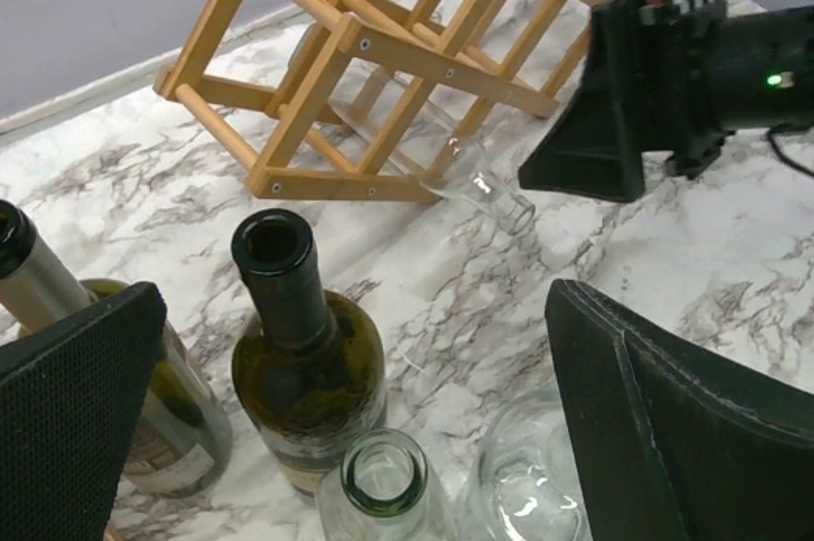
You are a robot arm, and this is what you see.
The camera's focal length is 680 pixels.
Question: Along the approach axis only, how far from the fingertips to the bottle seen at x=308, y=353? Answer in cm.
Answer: 5.7 centimeters

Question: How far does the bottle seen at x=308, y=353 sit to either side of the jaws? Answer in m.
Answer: Left: 0.025 meters

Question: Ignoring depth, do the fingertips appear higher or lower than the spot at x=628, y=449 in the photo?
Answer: Higher

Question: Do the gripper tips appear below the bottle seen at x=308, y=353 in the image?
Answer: No

